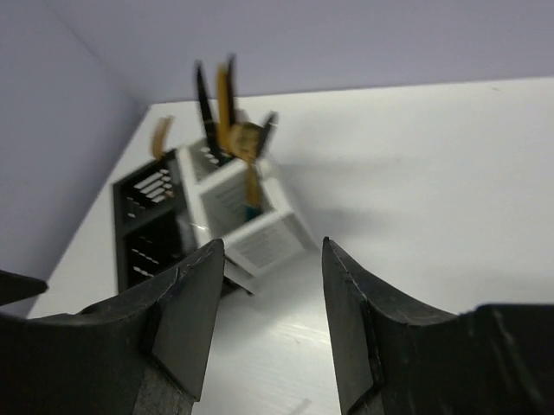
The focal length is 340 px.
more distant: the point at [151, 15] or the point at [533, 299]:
The point at [151, 15].
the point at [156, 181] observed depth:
19.0 in.
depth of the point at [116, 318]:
2.5 in.
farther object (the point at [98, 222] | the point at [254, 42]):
The point at [98, 222].
